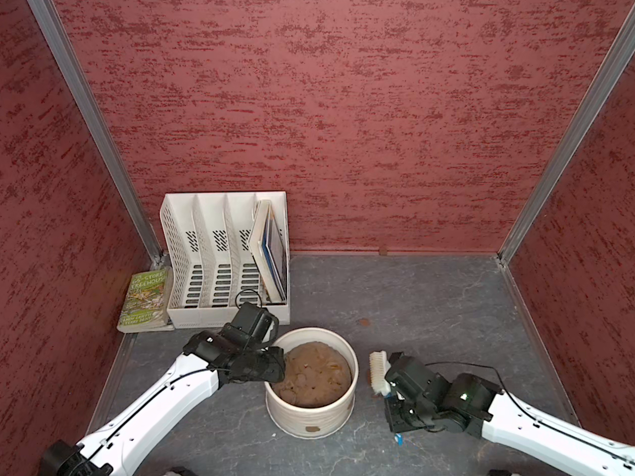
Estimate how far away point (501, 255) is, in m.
1.258
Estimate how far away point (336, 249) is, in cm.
127.2
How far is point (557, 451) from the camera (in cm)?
46.3
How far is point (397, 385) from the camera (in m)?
0.611
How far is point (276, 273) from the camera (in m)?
0.991
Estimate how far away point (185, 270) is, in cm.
114.4
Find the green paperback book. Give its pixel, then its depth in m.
(146, 308), 1.037 m
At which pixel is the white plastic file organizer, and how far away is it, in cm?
(211, 271), 117.6 cm
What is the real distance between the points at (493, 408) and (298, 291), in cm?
71.5
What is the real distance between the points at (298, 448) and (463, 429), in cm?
43.4
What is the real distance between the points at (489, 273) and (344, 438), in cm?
71.9
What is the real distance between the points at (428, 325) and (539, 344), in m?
0.339
